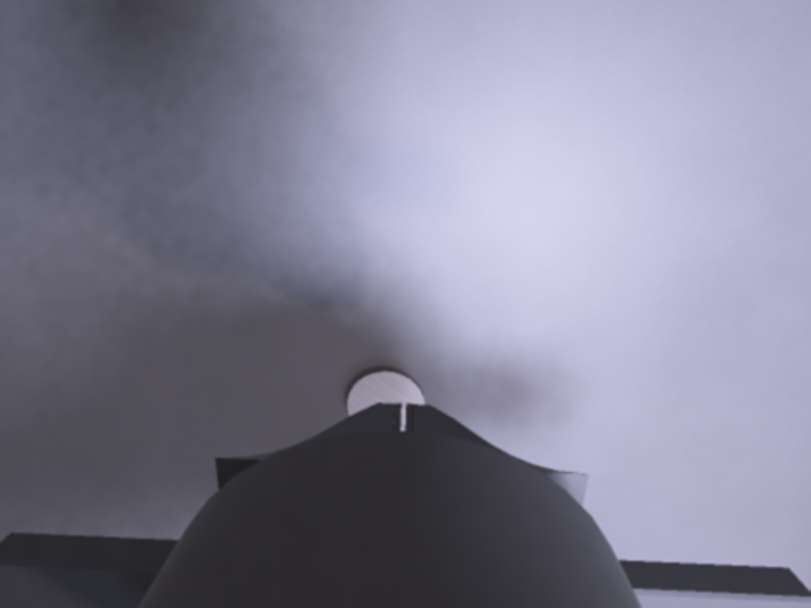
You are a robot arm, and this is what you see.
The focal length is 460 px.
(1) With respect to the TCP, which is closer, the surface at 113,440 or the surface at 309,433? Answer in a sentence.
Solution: Out of the surface at 113,440 and the surface at 309,433, the TCP is closer to the surface at 309,433.
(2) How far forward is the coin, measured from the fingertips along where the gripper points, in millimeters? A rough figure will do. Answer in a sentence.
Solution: To be level with the coin, the gripper must still advance 32 mm.
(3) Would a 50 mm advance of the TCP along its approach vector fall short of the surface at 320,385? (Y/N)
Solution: N
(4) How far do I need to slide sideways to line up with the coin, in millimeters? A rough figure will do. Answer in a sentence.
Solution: The side offset from the fingertips to the coin works out to 7 mm left.
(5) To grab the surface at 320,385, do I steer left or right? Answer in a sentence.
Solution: The surface at 320,385 lies to the gripper's left.
